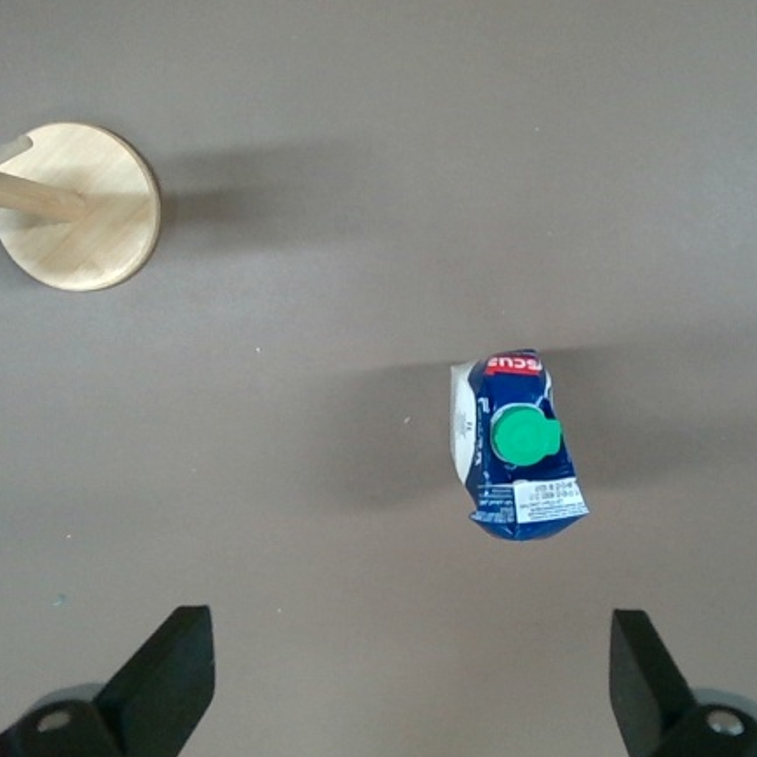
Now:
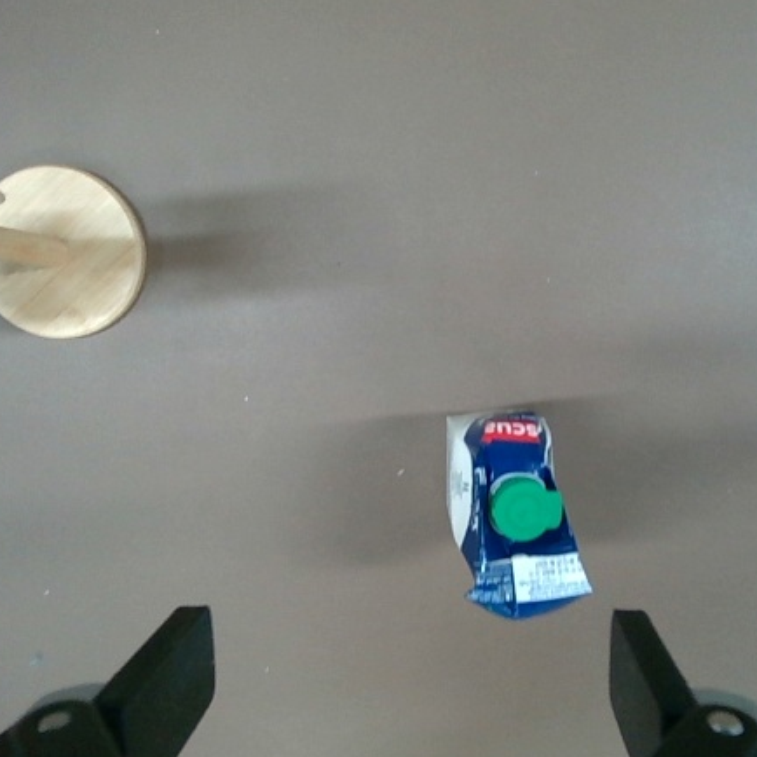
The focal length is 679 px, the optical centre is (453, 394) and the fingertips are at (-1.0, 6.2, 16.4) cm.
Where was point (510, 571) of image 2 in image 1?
[511, 495]
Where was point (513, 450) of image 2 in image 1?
[515, 382]
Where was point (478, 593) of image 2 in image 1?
[481, 514]
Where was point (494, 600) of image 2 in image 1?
[496, 521]
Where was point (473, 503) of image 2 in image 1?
[476, 437]
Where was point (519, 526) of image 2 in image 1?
[520, 452]
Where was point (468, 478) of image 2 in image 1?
[471, 417]
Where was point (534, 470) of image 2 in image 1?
[534, 400]
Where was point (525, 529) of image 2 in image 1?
[526, 454]
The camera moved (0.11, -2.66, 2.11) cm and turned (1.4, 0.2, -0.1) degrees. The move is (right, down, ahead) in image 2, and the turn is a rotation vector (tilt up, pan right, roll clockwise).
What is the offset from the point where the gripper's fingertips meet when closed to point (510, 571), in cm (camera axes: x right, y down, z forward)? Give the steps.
Match in image 1: (511, 495)
Lens distortion: small
Corrected for the turn = (511, 495) rotated by (-1.4, -0.2, 0.1) degrees = (509, 512)
Shift in y = 512 - 571 = -59 px
Pixels from centre = 512 - 394 = 118 px
Depth = (focal length × move down - pixels from centre × move ahead) / shift = (679 × (-2.66) - 118 × 2.11) / (-59) = (-1806.14 - 248.98) / (-59) = -2055.12 / (-59) = 34.8 cm
Right of the camera = (x - centre x) × depth / focal length = (510 - 453) × 34.8 / 679 = 2.9 cm
Down from the camera = (y - centre y) × depth / focal length = (571 - 394) × 34.8 / 679 = 9.1 cm
From the fingertips = (right, down, depth) - fingertips = (2.9, 9.1, 34.8) - (-1.0, 6.2, 16.4) = (3.9, 2.9, 18.4) cm
Between the fingers? no
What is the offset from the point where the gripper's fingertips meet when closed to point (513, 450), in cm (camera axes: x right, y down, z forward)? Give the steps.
Match in image 1: (515, 382)
Lens distortion: small
Corrected for the turn = (515, 382) rotated by (-1.4, -0.2, 0.1) degrees = (513, 399)
Shift in y = 399 - 450 = -51 px
Pixels from centre = 399 - 394 = 5 px
Depth = (focal length × move down - pixels from centre × move ahead) / shift = (679 × (-2.66) - 5 × 2.11) / (-51) = (-1806.14 - 10.55) / (-51) = -1816.69 / (-51) = 35.6 cm
Right of the camera = (x - centre x) × depth / focal length = (513 - 453) × 35.6 / 679 = 3.1 cm
Down from the camera = (y - centre y) × depth / focal length = (450 - 394) × 35.6 / 679 = 2.9 cm
From the fingertips = (right, down, depth) - fingertips = (3.1, 2.9, 35.6) - (-1.0, 6.2, 16.4) = (4.1, -3.3, 19.2) cm
Between the fingers? no
